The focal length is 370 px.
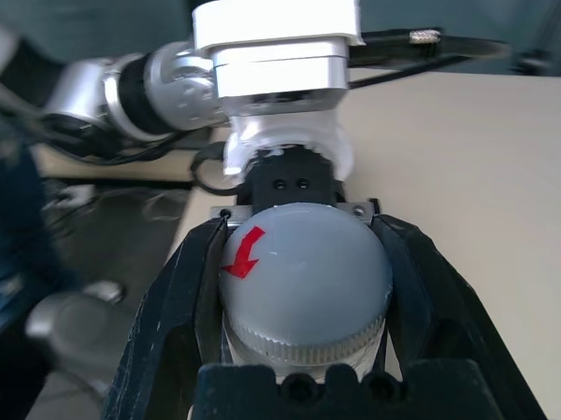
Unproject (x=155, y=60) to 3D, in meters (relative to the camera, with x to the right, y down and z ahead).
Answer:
(-0.092, -0.111, 0.267)

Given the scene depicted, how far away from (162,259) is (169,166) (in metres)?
0.366

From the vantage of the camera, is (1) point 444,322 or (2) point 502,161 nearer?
(1) point 444,322

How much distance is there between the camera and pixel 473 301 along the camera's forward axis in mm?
85

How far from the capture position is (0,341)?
38.5 centimetres

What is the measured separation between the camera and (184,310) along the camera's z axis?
0.273ft

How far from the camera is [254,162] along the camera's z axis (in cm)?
19.7

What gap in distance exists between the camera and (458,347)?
0.266 ft

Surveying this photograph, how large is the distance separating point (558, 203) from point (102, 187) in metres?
1.465

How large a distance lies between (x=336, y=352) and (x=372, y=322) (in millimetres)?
12

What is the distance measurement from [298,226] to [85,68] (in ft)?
0.945

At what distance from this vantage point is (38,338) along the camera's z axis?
41.4 cm

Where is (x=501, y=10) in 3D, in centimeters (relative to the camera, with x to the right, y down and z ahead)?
(67.1, -60.7, 112.0)

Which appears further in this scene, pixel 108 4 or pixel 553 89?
pixel 108 4

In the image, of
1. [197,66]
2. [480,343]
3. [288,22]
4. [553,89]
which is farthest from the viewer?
[553,89]

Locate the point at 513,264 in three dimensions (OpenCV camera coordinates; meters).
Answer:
(0.232, 0.054, 0.369)

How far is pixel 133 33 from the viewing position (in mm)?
1236

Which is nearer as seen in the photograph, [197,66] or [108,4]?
[197,66]

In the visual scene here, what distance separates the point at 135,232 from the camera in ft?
4.304

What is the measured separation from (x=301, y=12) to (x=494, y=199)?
1.318 ft

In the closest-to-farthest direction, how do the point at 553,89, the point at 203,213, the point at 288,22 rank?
1. the point at 288,22
2. the point at 203,213
3. the point at 553,89

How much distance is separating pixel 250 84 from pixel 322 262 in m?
0.073

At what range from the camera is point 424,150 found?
51.1 cm
